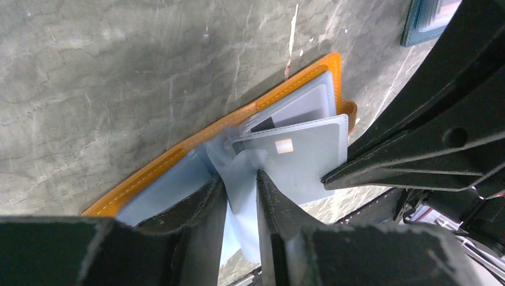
whats the distance gripper tips -> the orange cover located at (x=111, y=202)
Measure in cm.
6.8

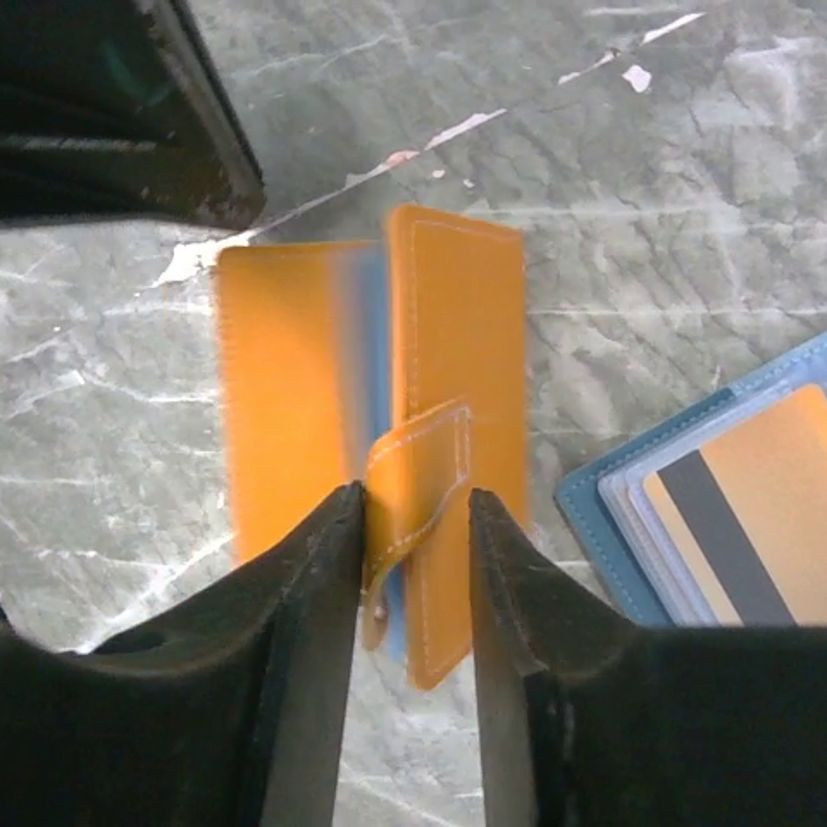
whats the distance gripper tips -> the orange cover located at (x=452, y=447)
Measure in cm.
1.8

